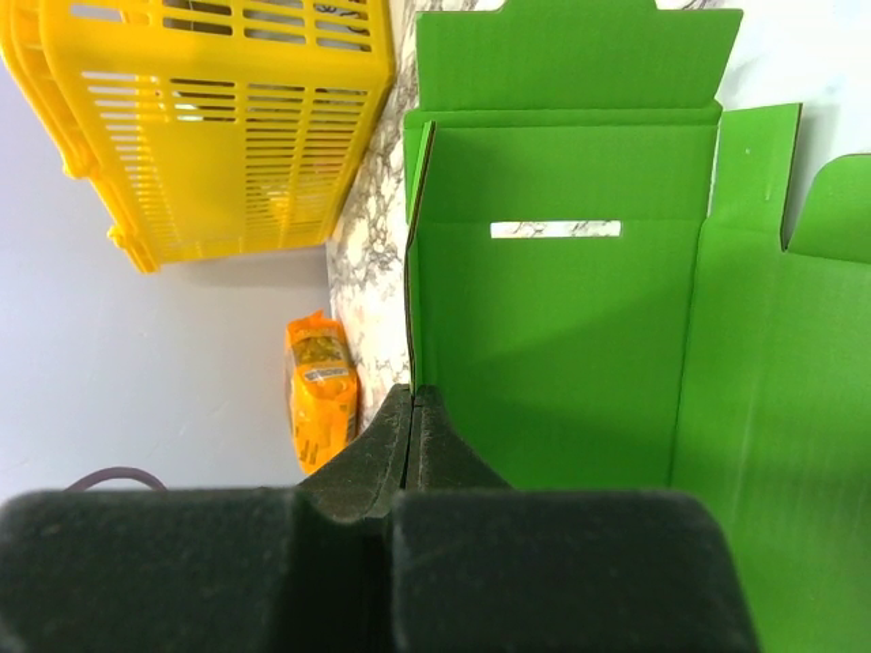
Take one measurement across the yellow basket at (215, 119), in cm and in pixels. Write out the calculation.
Actual span ≈ 24.1 cm
Edges: (52, 136), (369, 136)
Span in pixels = 369 − 52 = 317 px
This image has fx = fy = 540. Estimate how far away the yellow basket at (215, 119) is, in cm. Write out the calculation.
Depth = focal length × actual span ÷ span in pixels = 540 × 24.1 ÷ 317 = 41.1 cm
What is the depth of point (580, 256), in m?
0.141
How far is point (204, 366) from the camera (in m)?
0.731
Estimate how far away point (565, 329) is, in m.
0.150
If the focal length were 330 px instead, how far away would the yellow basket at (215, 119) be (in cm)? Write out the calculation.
Depth = focal length × actual span ÷ span in pixels = 330 × 24.1 ÷ 317 = 25.1 cm
